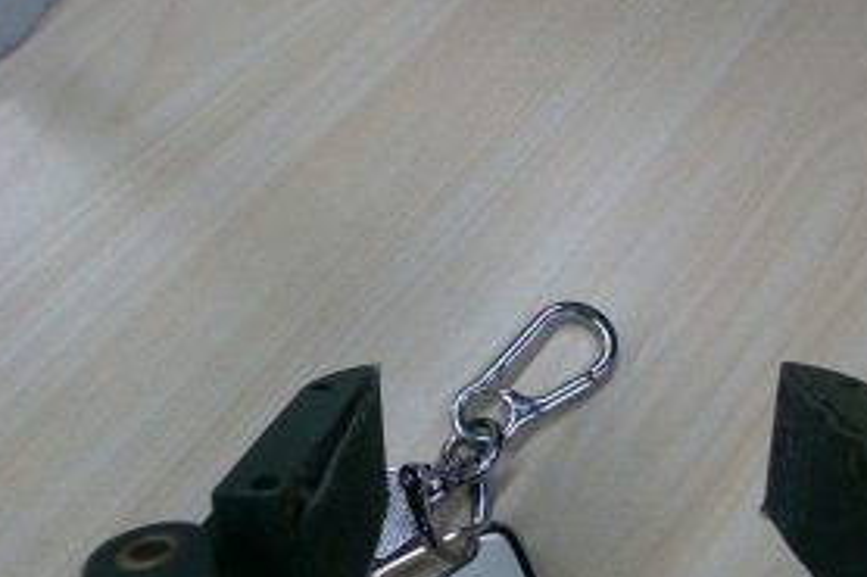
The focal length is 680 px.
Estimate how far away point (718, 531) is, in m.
0.147
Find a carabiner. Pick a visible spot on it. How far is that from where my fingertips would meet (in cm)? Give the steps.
Where the fingertips would meet: pixel (584, 407), depth ~ 11.4 cm
Carabiner: pixel (525, 407), depth ~ 15.4 cm
Ahead = object depth - fingertip depth = 15.4 - 11.4 = 4.0 cm
Right of the fingertips ~ -1.0 cm
Down from the fingertips ~ 0.3 cm
Total distance = sqrt(ahead**2 + right**2 + down**2) = sqrt(4.0**2 + (-1.0)**2 + 0.3**2) = 4.1 cm
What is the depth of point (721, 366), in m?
0.162
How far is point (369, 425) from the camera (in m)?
0.092
